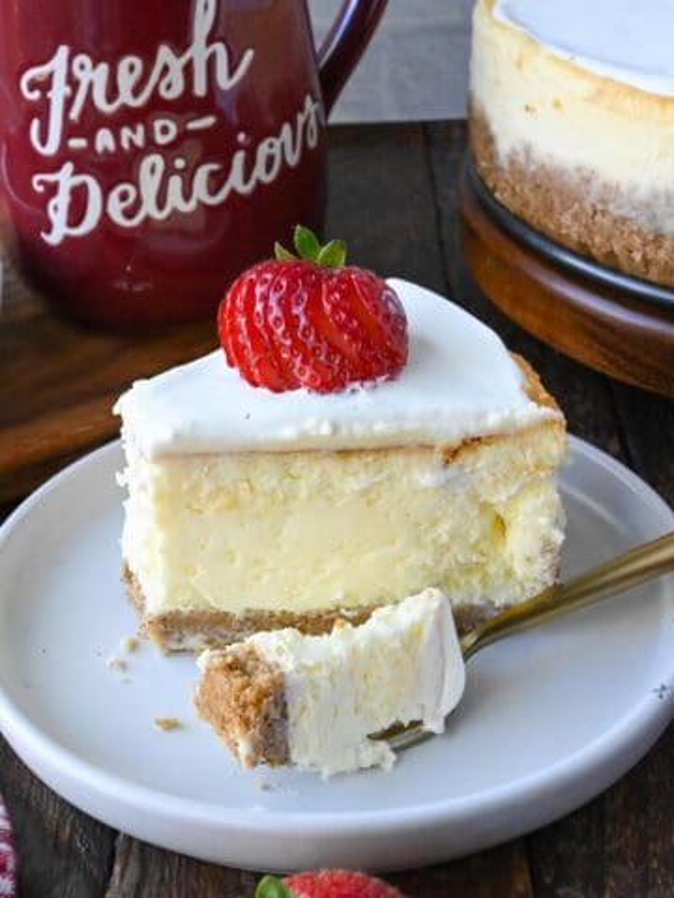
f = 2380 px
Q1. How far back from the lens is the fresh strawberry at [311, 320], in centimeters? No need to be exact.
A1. About 50 cm

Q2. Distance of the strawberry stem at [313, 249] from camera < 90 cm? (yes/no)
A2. Yes

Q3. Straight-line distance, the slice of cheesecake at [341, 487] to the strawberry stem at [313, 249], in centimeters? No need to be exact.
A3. About 5 cm

